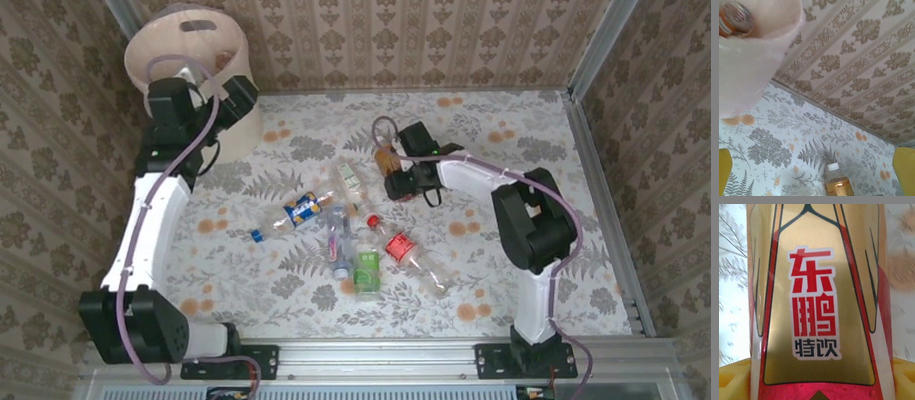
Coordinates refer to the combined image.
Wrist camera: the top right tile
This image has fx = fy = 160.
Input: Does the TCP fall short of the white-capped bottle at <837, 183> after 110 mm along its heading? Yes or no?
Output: yes
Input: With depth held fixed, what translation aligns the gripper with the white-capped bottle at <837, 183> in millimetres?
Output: 70 right, then 303 down
